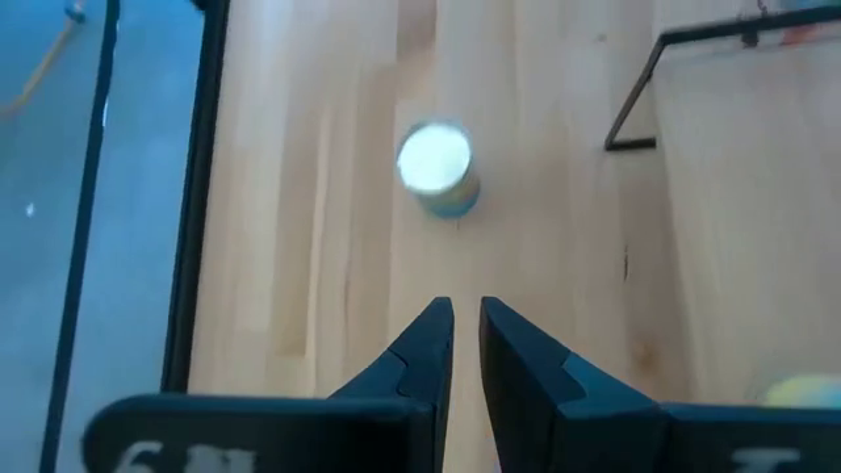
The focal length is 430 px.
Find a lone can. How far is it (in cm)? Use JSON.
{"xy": [436, 167], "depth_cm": 37.2}
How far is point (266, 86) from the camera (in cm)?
54.1
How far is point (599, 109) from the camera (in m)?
0.446
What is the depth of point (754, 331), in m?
0.252
